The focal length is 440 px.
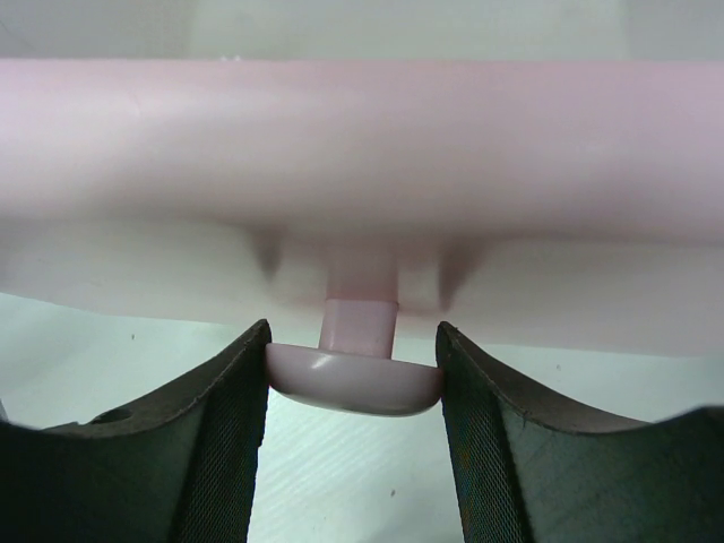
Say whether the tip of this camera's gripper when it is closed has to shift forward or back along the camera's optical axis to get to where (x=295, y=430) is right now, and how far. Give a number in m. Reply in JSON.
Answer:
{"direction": "forward", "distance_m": 0.148}

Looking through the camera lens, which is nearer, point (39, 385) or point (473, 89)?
point (473, 89)

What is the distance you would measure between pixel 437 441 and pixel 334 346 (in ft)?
0.617

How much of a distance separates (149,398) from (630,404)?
30.0 cm

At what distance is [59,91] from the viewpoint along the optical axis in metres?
0.090

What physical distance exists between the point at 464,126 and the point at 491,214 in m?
0.017

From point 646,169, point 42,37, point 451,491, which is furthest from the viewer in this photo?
point 42,37

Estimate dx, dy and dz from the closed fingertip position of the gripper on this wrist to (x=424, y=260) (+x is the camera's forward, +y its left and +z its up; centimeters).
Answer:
(-4.3, -1.7, 2.4)

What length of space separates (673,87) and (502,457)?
7.6cm

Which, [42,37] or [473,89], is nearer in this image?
[473,89]

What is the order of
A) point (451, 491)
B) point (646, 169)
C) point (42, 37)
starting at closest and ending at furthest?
point (646, 169) → point (451, 491) → point (42, 37)

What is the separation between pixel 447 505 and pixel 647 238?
0.247 m

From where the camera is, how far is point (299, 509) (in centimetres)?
28.4

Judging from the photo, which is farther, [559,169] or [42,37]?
[42,37]

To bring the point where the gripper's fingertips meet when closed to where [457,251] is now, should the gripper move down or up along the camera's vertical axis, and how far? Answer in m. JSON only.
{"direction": "up", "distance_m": 0.025}

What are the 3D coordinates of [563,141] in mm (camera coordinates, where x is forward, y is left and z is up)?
(80, -37, 24)

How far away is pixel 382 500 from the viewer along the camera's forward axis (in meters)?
0.281

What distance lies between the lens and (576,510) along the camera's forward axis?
0.058 metres

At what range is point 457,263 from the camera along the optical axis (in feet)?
0.346

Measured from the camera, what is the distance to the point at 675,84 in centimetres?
8.2

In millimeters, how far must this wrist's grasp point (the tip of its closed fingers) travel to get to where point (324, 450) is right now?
174

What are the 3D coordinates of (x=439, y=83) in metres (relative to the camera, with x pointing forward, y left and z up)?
(0.085, -0.015, 0.037)

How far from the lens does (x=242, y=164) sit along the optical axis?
85 mm

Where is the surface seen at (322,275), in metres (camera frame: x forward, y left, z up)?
(0.123, 0.010, -0.001)

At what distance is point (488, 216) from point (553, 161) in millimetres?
15

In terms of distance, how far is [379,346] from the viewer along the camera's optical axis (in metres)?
0.132

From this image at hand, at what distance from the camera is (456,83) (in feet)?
0.279
